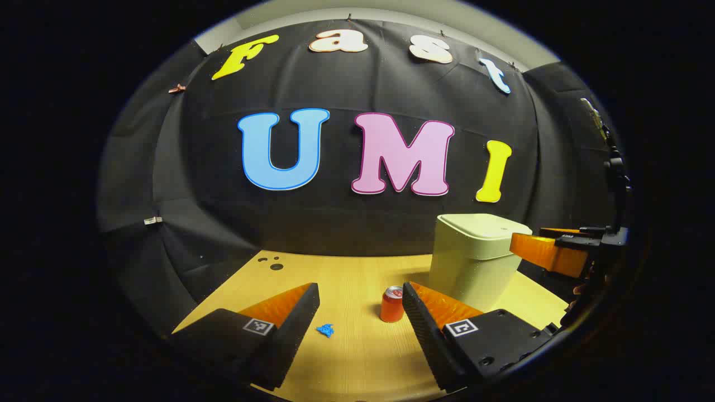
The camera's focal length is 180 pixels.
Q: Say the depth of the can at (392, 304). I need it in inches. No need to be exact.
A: Depth: 14 inches.
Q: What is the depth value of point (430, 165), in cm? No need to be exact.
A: Looks like 58 centimetres.
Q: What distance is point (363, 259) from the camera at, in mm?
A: Looks like 733 millimetres.
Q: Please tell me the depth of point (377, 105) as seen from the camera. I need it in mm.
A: Roughly 510 millimetres from the viewpoint.
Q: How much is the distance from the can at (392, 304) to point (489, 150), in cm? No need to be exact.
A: The distance is about 73 centimetres.
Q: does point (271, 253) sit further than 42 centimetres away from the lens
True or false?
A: true
